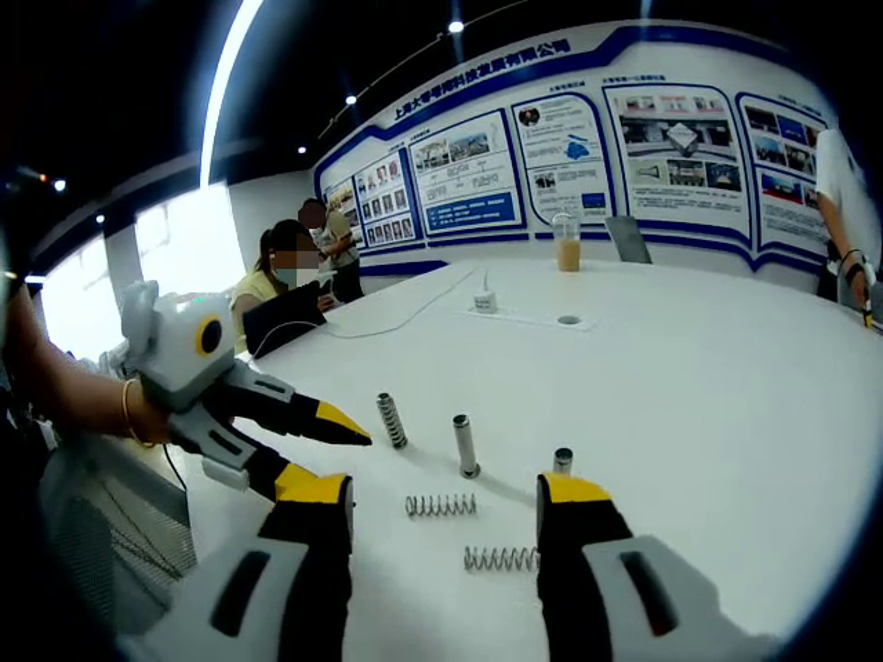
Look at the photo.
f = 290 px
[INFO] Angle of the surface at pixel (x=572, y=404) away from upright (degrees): 90°
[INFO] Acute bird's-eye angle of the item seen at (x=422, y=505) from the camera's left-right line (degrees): 4°
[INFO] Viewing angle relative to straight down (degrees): 69°
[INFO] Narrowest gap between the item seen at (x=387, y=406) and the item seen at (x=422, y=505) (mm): 68 millimeters
